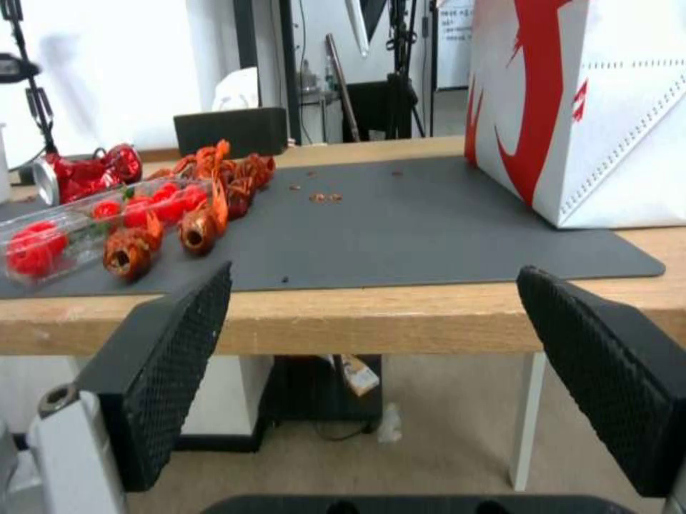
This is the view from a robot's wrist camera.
Prompt: Is the spot at column 479, row 88 in front of the spot at column 33, row 247, as seen from the camera? Yes or no?
Response: no

Prompt: Report the point-to-point distance between the spot at column 33, row 247 and the spot at column 479, row 88. Round it.
Response: 0.47 meters

Prompt: depth from camera for the spot at column 168, row 308
Round it.
Response: 0.09 meters

Prompt: Can you measure the spot at column 336, row 188 to the spot at column 168, row 308? Round it.
Response: 0.40 meters

Prompt: Looking at this photo, what's the depth of the spot at column 419, row 56? Round it.
Response: 2.53 meters

Prompt: Between the spot at column 356, row 126 and the spot at column 156, row 447, what's the distance? Round it.
Response: 2.96 meters

